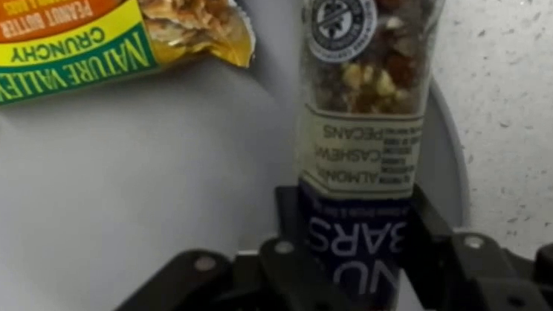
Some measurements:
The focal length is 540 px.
How far away does the spot at column 316, row 41 sit from the point where this was shot? Give it in cm. Round it. Digits only.

13

Distance, the spot at column 273, row 280 to the orange granola bar at column 66, row 28? Give it in cm. Round it. Digits only.

12

How far away does the orange granola bar at column 66, row 28 sit from the point where this was shot? Give it in cm. Round it. Digits only.

18

What's the range from the camera to the spot at column 273, row 280? Give it in cm. Round it. Digits only.

11

Quick one: the spot at column 476, row 60 nearer the lens than the spot at column 1, row 282?

Yes.

Can you tell me which is farther away, the spot at column 16, row 181 or the spot at column 343, row 4?

spot at column 16, row 181

How far from the camera would you say the spot at column 56, row 140 is? Give it in cm. Round it. Digits only.

22

If you stretched a string from the spot at column 56, row 140 straight to the spot at column 316, row 41, how long would it be? Give it in cm. Round it. Digits only.

14

